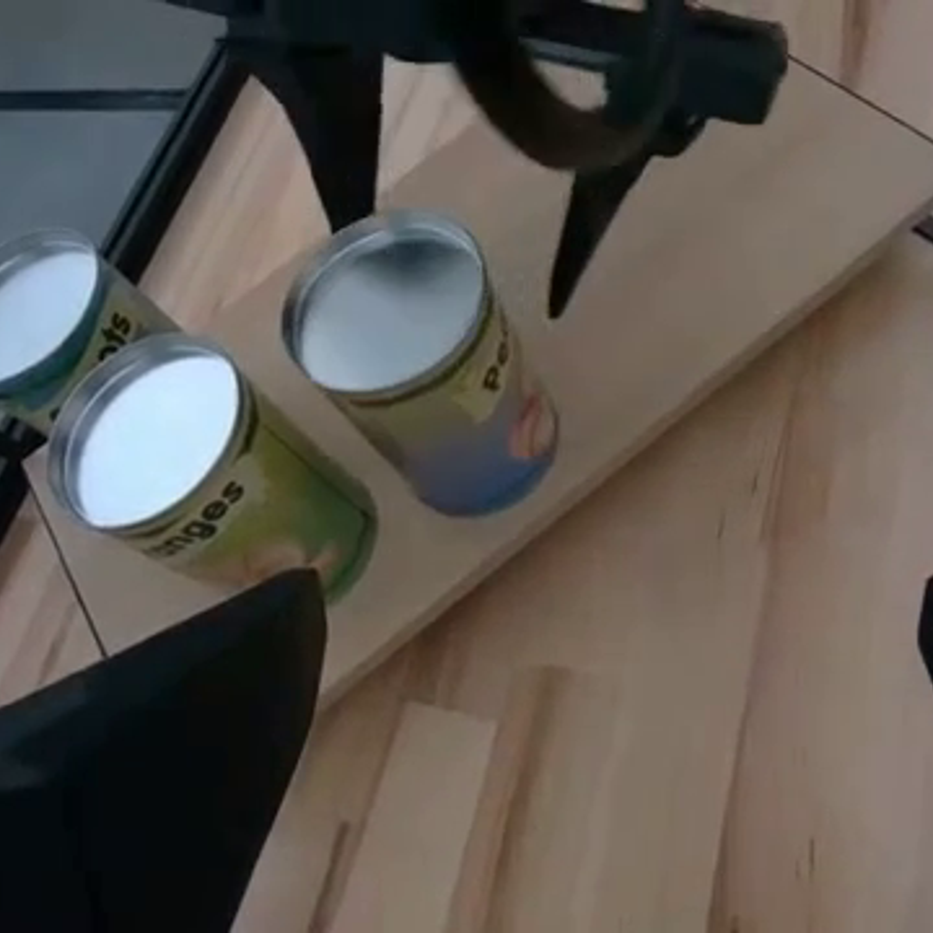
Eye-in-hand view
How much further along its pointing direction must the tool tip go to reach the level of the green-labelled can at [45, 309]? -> Approx. 203 millimetres.
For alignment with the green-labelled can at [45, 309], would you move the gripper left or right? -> I'm going with left.
